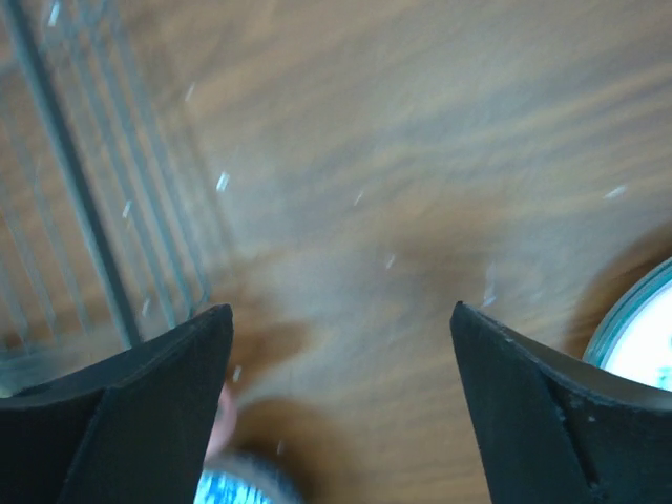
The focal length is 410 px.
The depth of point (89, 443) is 0.067 m.
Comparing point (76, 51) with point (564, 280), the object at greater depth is point (76, 51).
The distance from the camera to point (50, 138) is 0.306 m.
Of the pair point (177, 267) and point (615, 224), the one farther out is point (177, 267).
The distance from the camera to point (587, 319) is 0.235 m.
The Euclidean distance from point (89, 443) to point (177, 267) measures 0.246 m.
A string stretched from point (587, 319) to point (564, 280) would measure 0.026 m.
